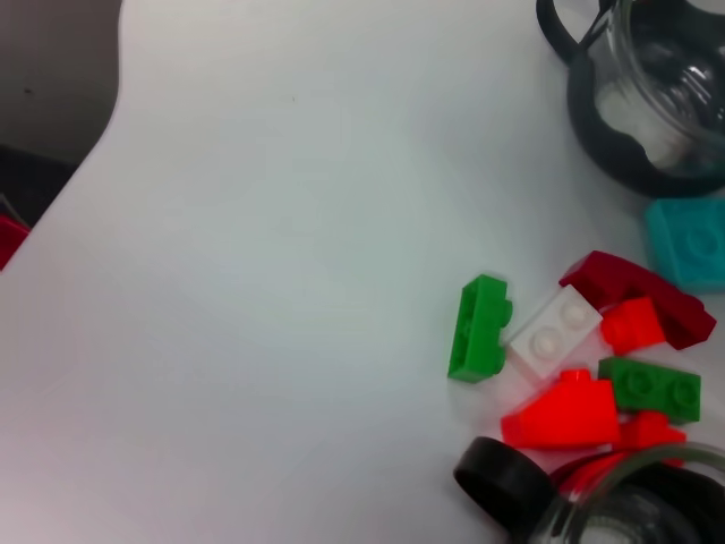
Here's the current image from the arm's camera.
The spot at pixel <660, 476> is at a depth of 19.6 centimetres.
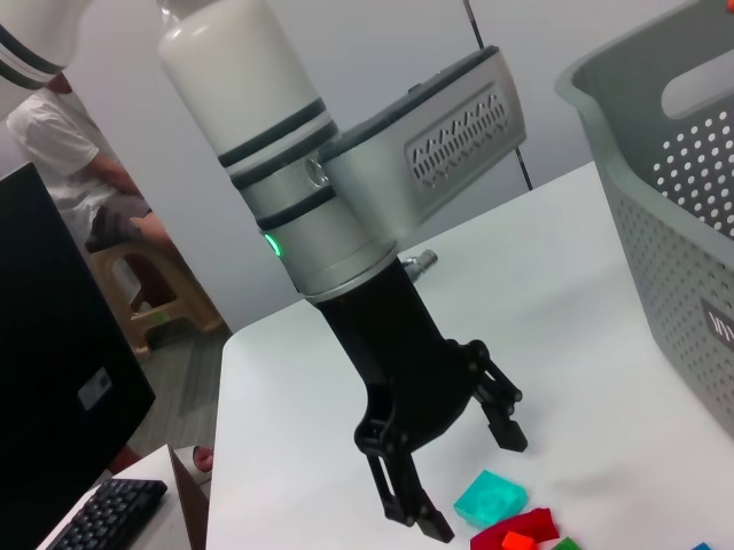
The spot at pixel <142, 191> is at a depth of 72.8 centimetres.
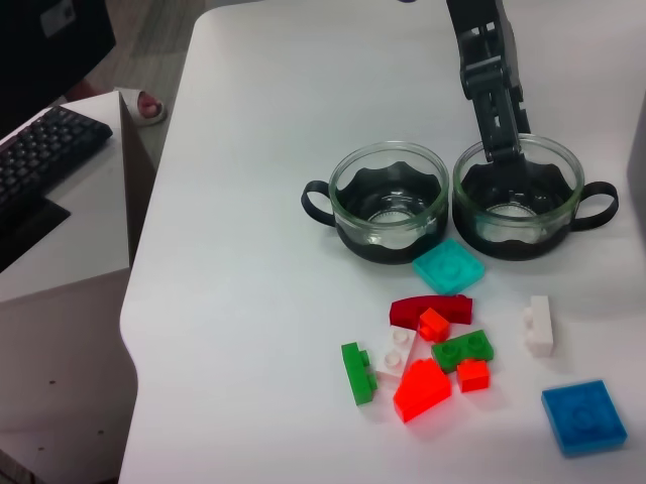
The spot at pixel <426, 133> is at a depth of 47.3 centimetres.
